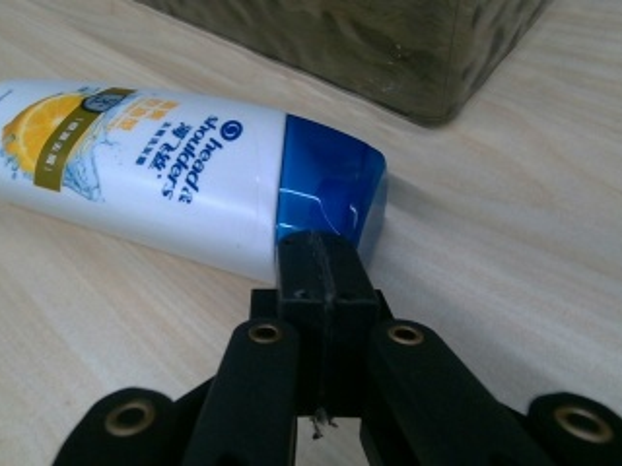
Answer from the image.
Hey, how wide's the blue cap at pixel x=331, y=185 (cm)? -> 2.6 centimeters
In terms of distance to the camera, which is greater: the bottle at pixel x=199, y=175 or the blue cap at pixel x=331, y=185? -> the bottle
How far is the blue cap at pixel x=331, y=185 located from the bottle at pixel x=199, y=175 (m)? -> 0.046 meters
